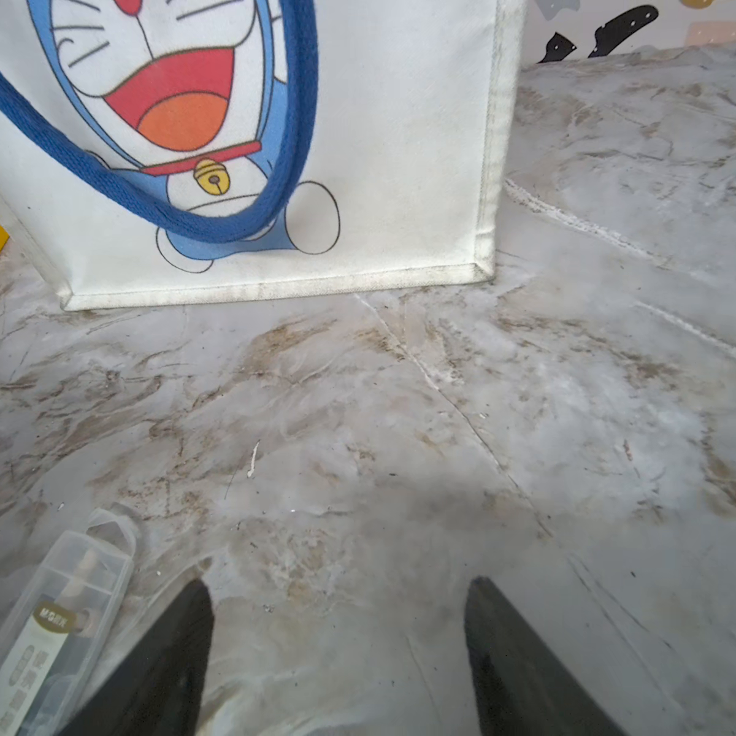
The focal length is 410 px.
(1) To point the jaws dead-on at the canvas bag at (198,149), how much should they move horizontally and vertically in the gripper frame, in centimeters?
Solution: It's 7.5 centimeters to the left and 8.6 centimeters up in the gripper's frame.
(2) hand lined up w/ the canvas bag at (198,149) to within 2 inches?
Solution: no
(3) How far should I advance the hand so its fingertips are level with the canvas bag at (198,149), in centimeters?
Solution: 17.4 centimeters more.
